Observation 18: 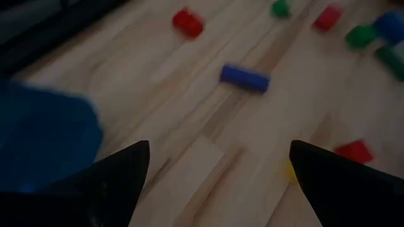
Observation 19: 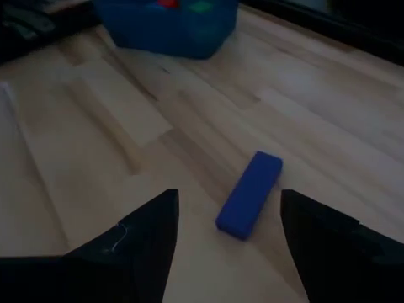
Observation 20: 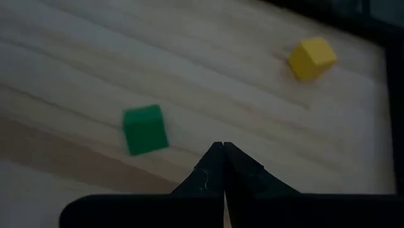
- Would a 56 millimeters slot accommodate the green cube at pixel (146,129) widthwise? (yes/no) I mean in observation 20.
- Yes.
